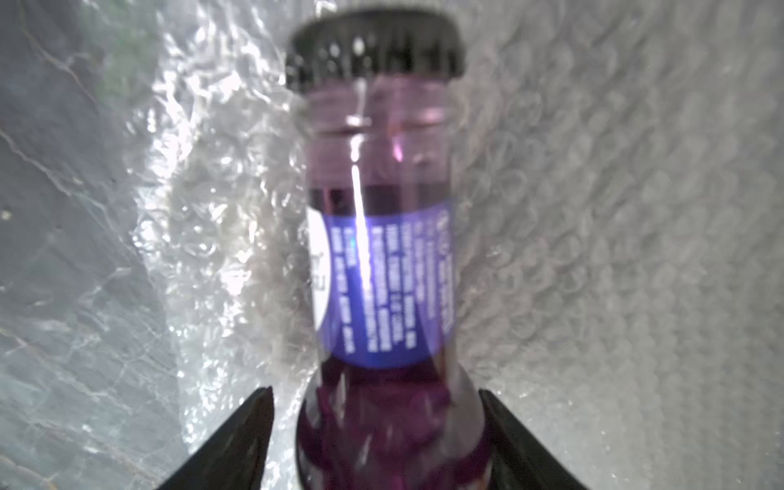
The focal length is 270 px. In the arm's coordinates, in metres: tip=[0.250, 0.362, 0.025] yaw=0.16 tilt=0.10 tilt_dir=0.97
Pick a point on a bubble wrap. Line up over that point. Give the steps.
Bubble wrap: pixel (616, 128)
Spot straight below the gripper: (379, 367)
Gap right in the image ≈ 0.066 m
Gap up in the image ≈ 0.082 m
Image right, in the arm's axes = (cos(yaw), sin(yaw)) = (cos(0.16), sin(0.16)) = (0.987, 0.159)
Image up, in the arm's axes = (-sin(yaw), cos(yaw)) = (-0.159, 0.987)
Move = gap right · image right + gap up · image up = 0.066 · (0.987, 0.159) + 0.082 · (-0.159, 0.987) = (0.052, 0.091) m
Target = tip + move = (0.250, 0.362) + (0.052, 0.091) = (0.302, 0.453) m
Length of the move = √(0.052² + 0.091²) = 0.105 m
Lined up before moving (within 0.02 m)? 0.105 ≥ 0.02, so no
